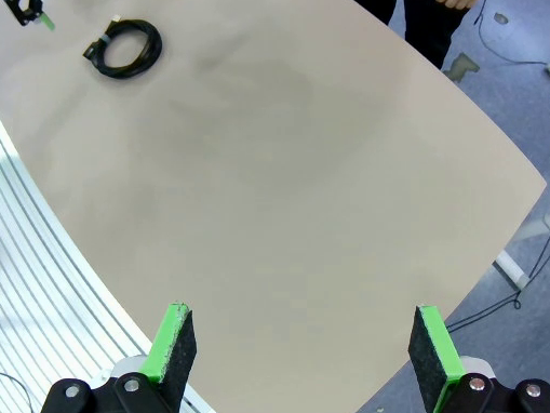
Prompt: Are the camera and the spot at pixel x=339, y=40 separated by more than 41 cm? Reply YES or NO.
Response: YES

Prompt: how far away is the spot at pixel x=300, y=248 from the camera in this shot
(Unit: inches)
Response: 20.5 in

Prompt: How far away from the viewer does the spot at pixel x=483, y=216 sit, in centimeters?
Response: 51.9 cm

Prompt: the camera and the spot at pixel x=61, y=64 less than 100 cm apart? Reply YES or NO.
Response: YES

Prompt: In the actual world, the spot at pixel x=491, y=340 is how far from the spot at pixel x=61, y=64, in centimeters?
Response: 163.2 cm

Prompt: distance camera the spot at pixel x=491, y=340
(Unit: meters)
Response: 1.316 m

